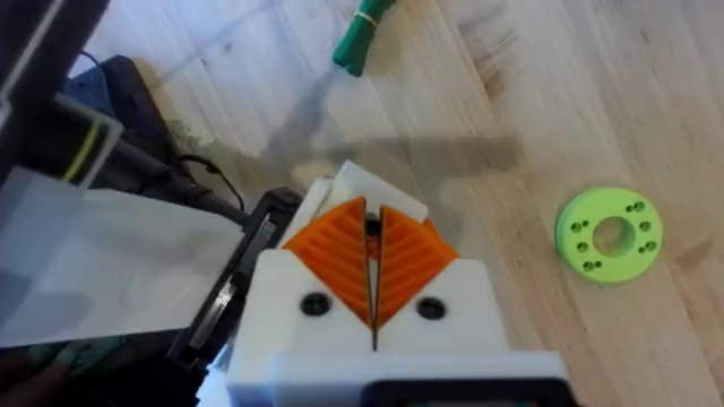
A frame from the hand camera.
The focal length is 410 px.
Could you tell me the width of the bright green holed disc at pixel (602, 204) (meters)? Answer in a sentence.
The estimated width of the bright green holed disc at pixel (602, 204) is 0.091 meters.
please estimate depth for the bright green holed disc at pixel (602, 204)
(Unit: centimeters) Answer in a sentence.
Relative to the camera, the bright green holed disc at pixel (602, 204) sits at a depth of 37.0 centimeters.
